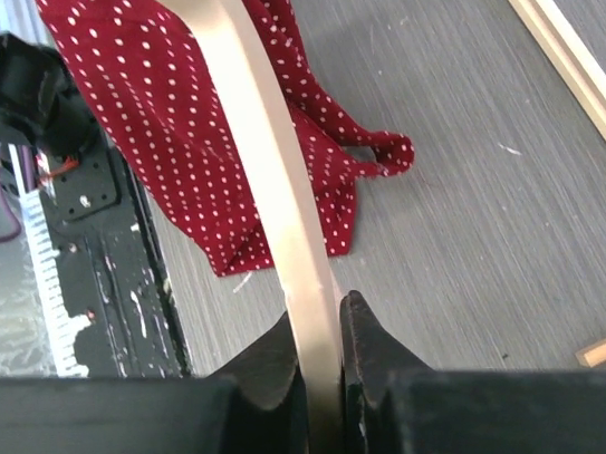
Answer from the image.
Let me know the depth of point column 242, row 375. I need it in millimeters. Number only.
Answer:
81
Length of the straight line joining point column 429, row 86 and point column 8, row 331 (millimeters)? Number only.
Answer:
524
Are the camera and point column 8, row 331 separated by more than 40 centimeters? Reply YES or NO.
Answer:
YES.
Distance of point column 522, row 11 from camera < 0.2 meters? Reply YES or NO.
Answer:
NO.
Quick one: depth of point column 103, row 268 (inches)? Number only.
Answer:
21.0
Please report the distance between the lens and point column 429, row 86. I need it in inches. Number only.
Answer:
20.0
